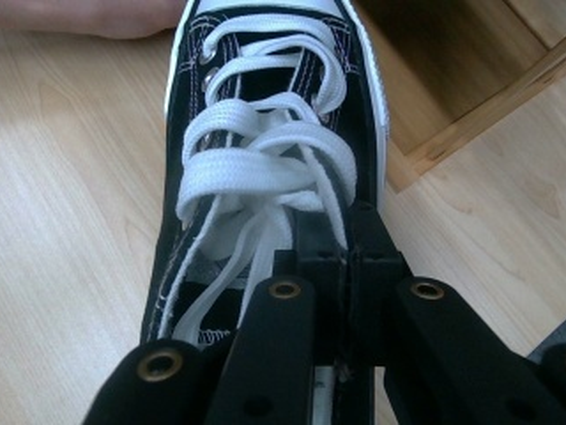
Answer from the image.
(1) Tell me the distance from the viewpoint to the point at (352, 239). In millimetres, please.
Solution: ~87 millimetres
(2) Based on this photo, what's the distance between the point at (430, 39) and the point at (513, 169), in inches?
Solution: ~5.3 inches
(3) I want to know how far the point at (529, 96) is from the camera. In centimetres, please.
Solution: ~32.9 centimetres
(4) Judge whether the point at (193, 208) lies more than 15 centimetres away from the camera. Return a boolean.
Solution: False
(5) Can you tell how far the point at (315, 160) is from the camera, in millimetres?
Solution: ~101 millimetres
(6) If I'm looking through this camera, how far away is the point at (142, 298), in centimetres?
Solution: ~26.4 centimetres
